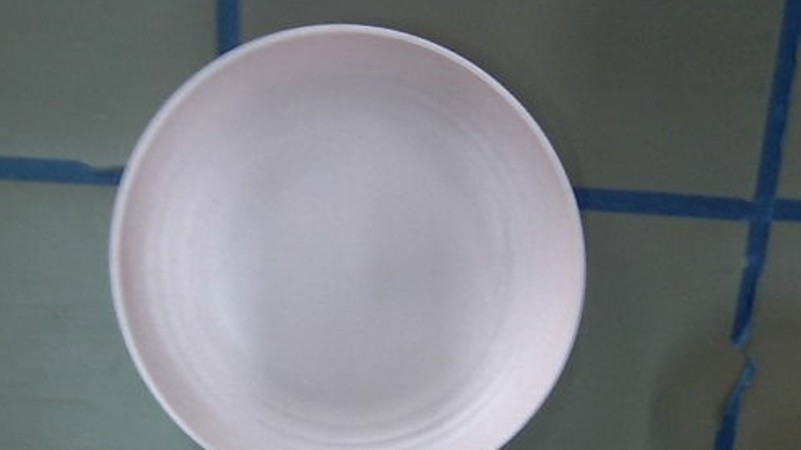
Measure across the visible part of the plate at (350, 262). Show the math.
Physical size ≈ 19.7 cm
Edges: (111, 261), (584, 261)
Apparent size = 584 - 111 = 473 px
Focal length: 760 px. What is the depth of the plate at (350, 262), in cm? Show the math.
Distance = focal length * physical size / apparent size = 760 * 19.7 / 473 = 31.7 cm
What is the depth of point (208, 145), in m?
0.32
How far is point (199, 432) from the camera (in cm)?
33.3
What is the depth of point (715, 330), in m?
0.35
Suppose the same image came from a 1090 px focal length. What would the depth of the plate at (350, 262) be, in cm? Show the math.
Distance = focal length * physical size / apparent size = 1090 * 19.7 / 473 = 45.4 cm
